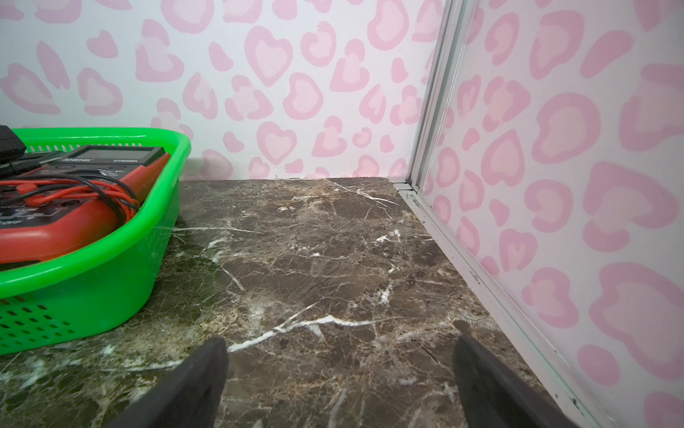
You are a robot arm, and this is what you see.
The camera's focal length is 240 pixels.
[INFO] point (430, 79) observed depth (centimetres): 45.3
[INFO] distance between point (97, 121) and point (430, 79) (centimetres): 57.6
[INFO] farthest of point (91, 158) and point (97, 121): point (97, 121)
